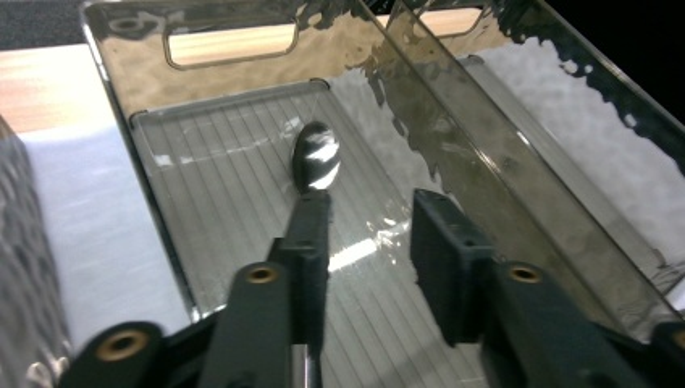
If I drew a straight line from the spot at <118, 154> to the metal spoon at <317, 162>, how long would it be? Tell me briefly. Best guess: 4.7 in.
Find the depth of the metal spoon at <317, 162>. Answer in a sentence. I'd estimate 8.5 in.
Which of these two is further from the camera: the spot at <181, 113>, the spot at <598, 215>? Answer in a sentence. The spot at <598, 215> lies farther out.
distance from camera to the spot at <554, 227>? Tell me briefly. Somewhere near 7.6 in.
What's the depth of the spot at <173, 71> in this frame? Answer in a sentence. That's 8.5 in.
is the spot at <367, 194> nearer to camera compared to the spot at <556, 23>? yes
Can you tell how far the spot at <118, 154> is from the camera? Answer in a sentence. It's 8.2 in away.
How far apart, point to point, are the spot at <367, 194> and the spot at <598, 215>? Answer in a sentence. It's about 8.2 in.
